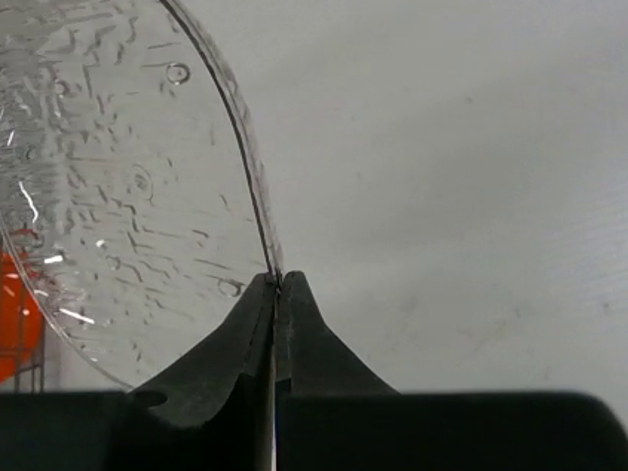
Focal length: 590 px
Query: Quick sanity check: the spot at (512, 294) more than 200 millimetres out from the camera?
Result: yes
Query: Estimate how far from the lens the spot at (202, 130) is. Reply in plain English.
Result: Depth: 155 millimetres.
Query: What's the distance from my viewpoint to the spot at (178, 410)? Reply in plain English.
Result: I'd say 69 millimetres.
